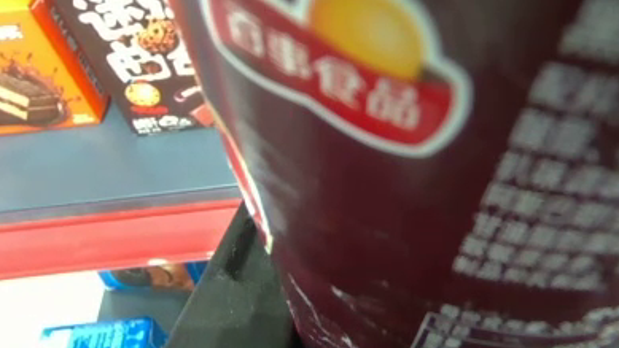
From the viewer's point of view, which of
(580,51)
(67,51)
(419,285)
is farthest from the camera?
(67,51)

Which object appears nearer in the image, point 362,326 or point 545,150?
point 545,150

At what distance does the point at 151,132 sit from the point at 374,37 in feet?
1.18

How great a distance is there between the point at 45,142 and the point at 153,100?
0.307ft

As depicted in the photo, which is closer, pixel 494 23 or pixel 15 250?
pixel 494 23

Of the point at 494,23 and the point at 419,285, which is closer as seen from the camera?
the point at 494,23

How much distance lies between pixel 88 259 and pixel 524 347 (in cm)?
34.7

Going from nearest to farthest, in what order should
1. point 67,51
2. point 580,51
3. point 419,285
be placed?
point 580,51
point 419,285
point 67,51

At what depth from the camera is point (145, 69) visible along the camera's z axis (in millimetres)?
328

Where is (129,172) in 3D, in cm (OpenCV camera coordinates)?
(-11.7, -0.2, 35.9)

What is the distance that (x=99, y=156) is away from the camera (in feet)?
1.21

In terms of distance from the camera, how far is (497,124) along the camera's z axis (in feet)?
0.11

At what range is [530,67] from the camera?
0.03 meters

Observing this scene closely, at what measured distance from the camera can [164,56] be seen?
32.1 centimetres

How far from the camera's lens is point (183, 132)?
373 mm

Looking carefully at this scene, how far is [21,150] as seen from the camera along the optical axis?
15.12 inches

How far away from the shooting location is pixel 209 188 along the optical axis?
1.125 feet

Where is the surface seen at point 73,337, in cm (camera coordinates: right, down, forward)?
(-26.2, 18.2, 62.7)

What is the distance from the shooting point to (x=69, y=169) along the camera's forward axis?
367 millimetres

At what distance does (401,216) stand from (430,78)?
0.01 meters

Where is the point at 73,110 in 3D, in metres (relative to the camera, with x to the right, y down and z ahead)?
(-0.159, -0.044, 0.375)

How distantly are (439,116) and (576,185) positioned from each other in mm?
11
